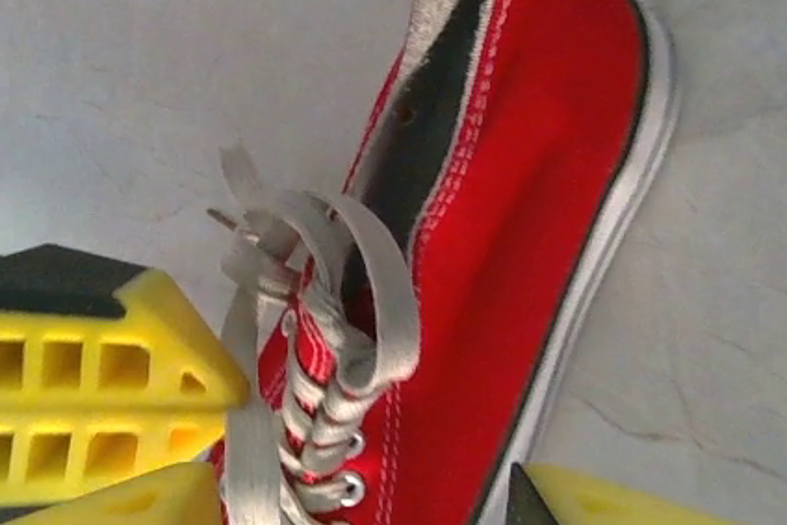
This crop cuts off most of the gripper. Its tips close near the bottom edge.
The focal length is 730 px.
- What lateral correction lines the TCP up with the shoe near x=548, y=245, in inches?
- Right by 1.8 in
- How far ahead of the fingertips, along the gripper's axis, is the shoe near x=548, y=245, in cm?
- 8.6 cm
